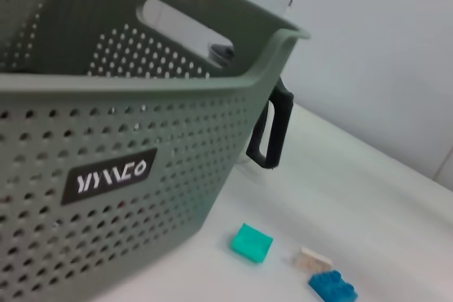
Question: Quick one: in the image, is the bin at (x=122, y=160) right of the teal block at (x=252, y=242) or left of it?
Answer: left

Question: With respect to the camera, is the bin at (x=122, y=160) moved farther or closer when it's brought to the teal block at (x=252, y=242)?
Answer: farther

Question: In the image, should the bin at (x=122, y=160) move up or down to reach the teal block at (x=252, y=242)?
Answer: down

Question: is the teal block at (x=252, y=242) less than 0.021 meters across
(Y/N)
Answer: N

